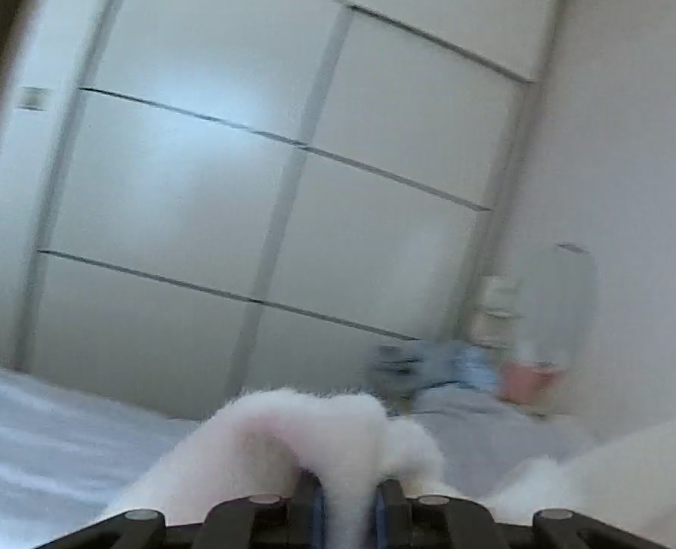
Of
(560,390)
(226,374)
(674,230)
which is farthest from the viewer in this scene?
(226,374)

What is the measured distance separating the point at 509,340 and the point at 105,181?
5.124ft

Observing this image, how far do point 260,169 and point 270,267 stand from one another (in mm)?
354

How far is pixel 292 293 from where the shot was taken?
2.07 metres

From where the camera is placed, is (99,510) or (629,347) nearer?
(99,510)

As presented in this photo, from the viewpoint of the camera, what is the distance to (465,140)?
2.21 m

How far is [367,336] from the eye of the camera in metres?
2.16

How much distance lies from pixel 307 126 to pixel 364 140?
220 millimetres

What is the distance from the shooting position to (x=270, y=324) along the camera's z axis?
2.06m

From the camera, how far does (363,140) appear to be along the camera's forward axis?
209.6 centimetres

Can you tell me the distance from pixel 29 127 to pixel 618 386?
82.92 inches

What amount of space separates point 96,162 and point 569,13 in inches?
82.51

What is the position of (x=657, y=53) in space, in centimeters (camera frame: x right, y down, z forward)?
(114.7, -84.5, 173.7)

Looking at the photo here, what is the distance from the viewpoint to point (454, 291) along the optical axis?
2.23 m

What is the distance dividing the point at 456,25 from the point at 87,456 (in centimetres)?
204.5

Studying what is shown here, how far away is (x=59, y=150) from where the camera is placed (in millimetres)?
1796

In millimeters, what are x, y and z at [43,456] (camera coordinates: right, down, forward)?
(-519, 303, 863)

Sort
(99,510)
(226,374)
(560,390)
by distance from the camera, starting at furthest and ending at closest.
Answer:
(226,374), (560,390), (99,510)

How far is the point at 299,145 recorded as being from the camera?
203.3cm

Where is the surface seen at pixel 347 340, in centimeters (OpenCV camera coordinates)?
(3.7, 24.7, 214.0)

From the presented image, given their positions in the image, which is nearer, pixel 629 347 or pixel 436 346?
pixel 629 347

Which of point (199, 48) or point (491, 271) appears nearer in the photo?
point (199, 48)

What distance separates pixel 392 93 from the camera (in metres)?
2.11
